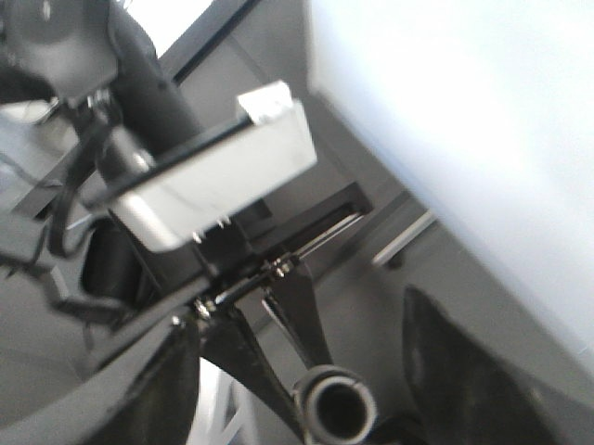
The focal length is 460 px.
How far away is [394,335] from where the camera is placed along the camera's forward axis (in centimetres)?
117.5

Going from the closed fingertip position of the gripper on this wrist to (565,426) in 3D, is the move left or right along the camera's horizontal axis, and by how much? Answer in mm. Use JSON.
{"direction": "right", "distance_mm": 34}

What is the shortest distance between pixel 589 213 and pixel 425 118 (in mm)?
196

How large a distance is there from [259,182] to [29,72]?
16.2cm

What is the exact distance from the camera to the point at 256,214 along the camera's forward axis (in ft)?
0.733

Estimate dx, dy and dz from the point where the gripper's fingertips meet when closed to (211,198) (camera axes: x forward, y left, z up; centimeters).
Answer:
(4.3, 3.2, 3.6)

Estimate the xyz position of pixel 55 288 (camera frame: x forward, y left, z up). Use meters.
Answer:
(0.440, 0.228, -0.073)

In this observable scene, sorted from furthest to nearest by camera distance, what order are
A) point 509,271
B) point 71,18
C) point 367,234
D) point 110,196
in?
point 367,234 > point 509,271 > point 71,18 > point 110,196

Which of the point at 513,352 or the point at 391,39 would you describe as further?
the point at 513,352

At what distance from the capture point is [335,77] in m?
0.654

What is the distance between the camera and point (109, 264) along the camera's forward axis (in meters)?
0.470

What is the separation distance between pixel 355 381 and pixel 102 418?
146 mm

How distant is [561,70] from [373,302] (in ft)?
3.235

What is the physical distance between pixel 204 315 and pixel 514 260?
0.346 m

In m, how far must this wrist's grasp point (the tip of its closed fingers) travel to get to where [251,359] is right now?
0.102

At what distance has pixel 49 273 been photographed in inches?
17.30

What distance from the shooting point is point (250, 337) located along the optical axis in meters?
0.217

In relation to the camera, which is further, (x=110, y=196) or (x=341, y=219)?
(x=341, y=219)

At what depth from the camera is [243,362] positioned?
0.685 ft

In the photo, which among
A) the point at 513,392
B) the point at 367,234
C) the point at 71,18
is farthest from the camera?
the point at 367,234

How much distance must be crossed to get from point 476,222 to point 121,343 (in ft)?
1.256

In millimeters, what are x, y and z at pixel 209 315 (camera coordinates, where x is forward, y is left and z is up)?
(210, 39, -48)

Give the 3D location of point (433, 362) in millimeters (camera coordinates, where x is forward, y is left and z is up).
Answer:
(95, -29, -31)

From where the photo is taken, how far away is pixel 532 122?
0.360m

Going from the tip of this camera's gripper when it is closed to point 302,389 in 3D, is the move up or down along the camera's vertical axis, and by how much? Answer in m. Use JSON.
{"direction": "down", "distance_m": 0.047}

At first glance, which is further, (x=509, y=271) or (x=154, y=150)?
(x=509, y=271)

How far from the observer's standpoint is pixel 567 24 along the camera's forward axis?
30.8 cm
